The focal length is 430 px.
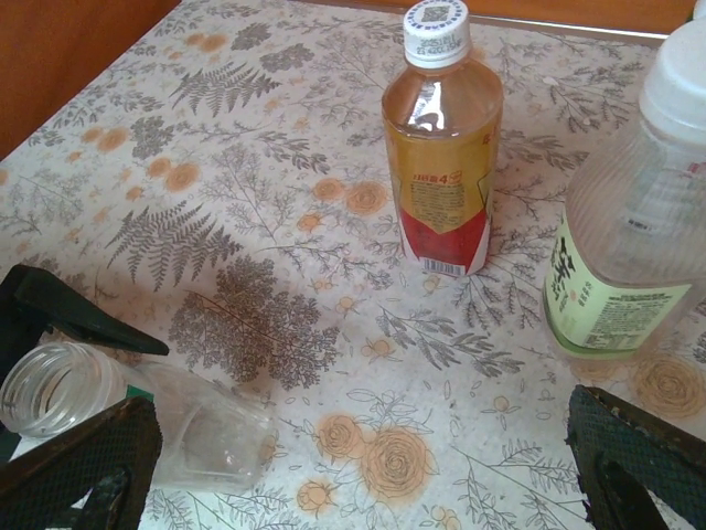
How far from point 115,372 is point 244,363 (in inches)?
6.25

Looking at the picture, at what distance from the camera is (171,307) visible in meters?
0.38

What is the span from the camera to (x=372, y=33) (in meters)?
0.52

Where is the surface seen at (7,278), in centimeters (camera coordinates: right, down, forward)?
(-18.5, 0.5, 22.7)

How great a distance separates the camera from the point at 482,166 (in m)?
0.23

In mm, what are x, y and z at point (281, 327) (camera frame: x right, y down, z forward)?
(-58, 46, 340)

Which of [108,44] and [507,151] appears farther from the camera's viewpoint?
[108,44]

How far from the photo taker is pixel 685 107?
0.12 meters

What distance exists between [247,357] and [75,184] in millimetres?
343

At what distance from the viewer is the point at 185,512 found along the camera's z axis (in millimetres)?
285

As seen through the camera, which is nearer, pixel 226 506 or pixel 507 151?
pixel 226 506

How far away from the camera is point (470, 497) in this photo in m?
0.25

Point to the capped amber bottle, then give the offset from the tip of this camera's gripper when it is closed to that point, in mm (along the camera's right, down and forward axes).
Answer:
(441,144), offset (42, -95, 121)

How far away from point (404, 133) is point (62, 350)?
7.20 inches

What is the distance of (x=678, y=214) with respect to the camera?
14.8cm

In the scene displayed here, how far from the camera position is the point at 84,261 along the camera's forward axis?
0.43 meters

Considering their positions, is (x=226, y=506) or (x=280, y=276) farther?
(x=280, y=276)

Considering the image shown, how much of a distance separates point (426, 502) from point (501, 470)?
0.05 meters
